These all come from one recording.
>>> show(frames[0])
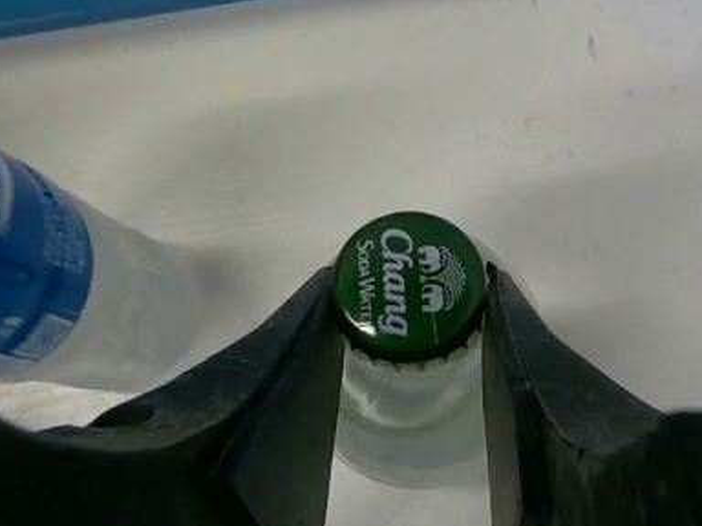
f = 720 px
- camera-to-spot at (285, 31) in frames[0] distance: 33.4 cm
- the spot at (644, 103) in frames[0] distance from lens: 30.9 cm
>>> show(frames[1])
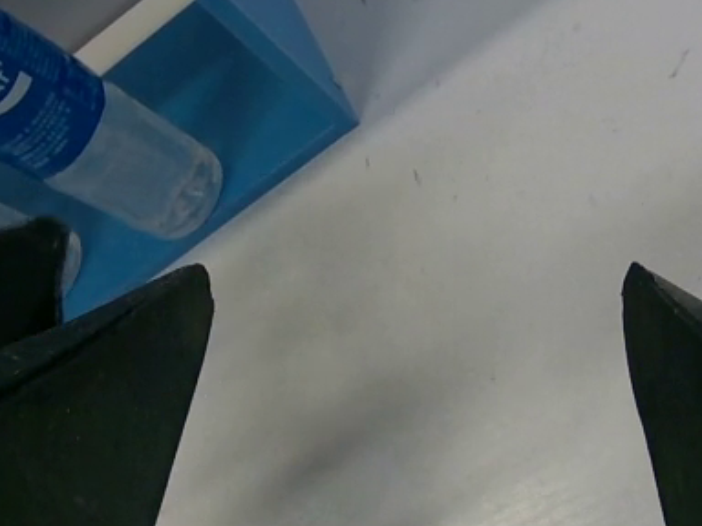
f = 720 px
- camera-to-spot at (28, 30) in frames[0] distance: 34.6 cm
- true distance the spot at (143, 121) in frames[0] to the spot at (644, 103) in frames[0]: 22.7 cm
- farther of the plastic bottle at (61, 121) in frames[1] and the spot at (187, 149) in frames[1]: The spot at (187, 149) in frames[1]
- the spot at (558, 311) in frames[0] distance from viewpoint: 29.5 cm
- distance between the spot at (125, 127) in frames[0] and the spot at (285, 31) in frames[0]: 8.5 cm
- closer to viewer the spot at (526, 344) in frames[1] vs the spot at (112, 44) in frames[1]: The spot at (526, 344) in frames[1]
